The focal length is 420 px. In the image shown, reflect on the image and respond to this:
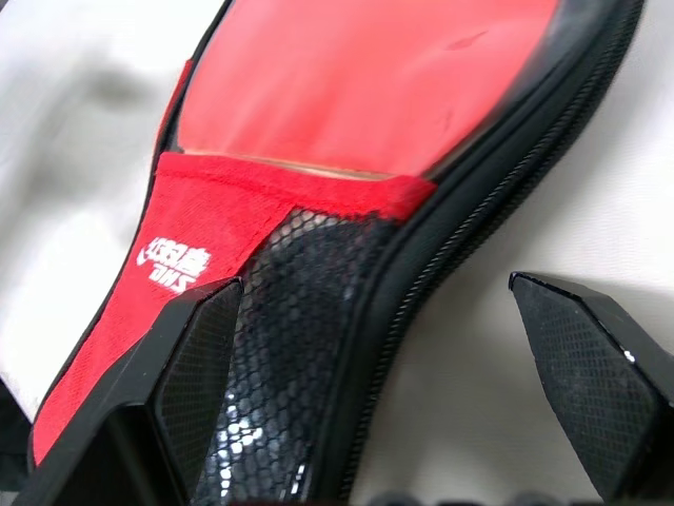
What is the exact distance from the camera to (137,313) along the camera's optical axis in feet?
0.437

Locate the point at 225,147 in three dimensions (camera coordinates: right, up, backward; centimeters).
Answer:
(-3.8, 3.7, -14.6)

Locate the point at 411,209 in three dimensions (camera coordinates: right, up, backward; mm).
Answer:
(17, 9, -88)

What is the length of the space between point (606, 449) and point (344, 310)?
0.052m

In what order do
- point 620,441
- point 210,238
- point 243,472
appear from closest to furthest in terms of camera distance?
point 620,441, point 243,472, point 210,238

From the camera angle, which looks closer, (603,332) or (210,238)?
(603,332)

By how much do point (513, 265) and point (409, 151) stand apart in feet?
0.123

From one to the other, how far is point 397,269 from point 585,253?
0.153ft

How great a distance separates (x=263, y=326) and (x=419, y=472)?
0.050 m

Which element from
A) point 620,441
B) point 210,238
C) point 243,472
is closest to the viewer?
point 620,441

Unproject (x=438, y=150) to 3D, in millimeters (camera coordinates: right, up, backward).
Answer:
(24, 23, -92)

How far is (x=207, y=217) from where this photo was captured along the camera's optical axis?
5.07 inches

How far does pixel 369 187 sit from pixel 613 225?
5.8 centimetres

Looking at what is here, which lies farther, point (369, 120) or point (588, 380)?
point (369, 120)

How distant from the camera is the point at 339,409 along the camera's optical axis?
84 mm

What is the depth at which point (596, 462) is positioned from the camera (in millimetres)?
72

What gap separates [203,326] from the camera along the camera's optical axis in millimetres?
76

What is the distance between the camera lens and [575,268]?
0.097 meters

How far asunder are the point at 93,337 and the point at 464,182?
13.5cm

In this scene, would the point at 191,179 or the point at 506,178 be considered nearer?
the point at 506,178

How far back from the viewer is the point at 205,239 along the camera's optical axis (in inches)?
4.98

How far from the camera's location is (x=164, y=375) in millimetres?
62

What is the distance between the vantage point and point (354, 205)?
98 mm
